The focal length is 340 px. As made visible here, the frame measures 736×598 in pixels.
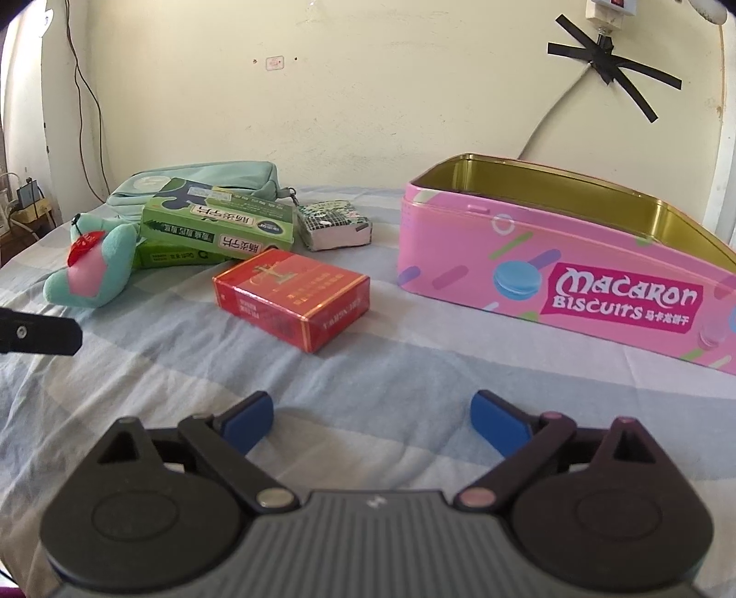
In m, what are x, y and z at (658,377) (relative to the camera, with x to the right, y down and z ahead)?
(0.178, 0.036, 0.160)

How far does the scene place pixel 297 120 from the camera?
494mm

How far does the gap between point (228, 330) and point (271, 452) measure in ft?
0.310

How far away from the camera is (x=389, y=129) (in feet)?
1.533

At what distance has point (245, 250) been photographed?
0.263 m

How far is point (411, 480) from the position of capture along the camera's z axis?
0.123m

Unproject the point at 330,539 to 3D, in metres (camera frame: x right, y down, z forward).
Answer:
(-0.007, 0.036, 0.047)

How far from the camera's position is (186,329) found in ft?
0.649

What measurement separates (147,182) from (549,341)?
462mm

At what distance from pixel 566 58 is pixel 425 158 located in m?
0.277

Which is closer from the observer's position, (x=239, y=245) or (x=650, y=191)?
(x=239, y=245)

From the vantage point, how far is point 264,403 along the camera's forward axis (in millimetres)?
123

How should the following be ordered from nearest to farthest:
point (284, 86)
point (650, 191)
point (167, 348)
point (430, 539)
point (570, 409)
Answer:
point (430, 539) → point (570, 409) → point (167, 348) → point (650, 191) → point (284, 86)

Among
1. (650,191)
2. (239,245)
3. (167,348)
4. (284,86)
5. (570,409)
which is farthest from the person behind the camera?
(284,86)

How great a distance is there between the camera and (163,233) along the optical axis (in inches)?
9.60

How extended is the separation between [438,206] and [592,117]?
386mm

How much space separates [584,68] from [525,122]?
135mm

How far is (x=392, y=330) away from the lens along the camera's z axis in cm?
20.0

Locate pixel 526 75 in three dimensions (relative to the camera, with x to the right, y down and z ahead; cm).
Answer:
(21.0, -34.3, 35.7)

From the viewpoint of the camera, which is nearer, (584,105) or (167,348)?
(167,348)

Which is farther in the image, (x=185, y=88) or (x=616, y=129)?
(x=185, y=88)

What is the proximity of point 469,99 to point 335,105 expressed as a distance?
208mm

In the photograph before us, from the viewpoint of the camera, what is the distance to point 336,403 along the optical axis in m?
0.156
